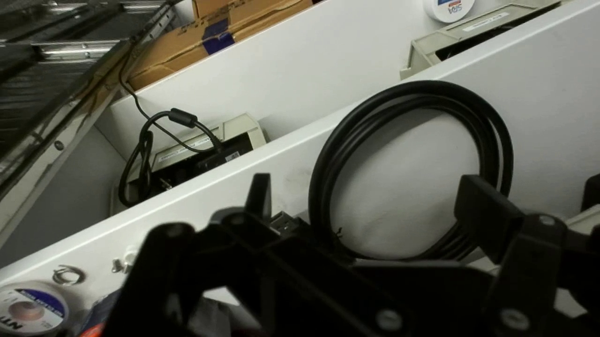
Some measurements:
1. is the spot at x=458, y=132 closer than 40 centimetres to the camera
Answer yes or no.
yes
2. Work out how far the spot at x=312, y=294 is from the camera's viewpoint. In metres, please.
~0.078 metres
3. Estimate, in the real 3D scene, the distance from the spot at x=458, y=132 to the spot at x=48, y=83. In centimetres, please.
~52.9 centimetres
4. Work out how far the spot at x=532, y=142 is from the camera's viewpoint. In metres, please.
~0.242 metres
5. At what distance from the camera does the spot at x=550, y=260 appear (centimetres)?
~8.9 centimetres
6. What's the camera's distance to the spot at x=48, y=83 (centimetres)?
~47.8 centimetres
